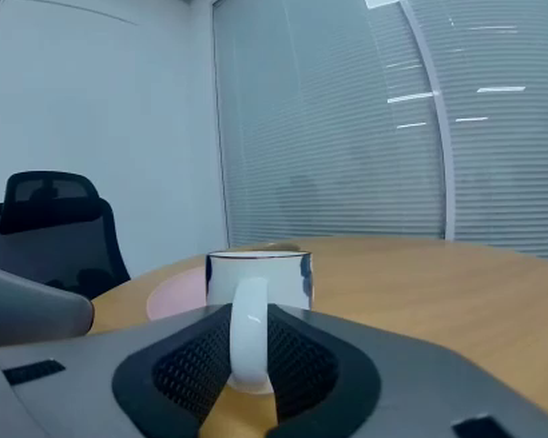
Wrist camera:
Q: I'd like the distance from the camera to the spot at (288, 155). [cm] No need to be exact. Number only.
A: 88
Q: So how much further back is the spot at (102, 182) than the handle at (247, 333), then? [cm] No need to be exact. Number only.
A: 64
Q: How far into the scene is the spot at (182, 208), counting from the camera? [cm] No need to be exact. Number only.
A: 108
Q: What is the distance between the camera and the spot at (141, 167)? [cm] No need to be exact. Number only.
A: 89
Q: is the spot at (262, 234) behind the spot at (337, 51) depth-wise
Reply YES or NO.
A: YES
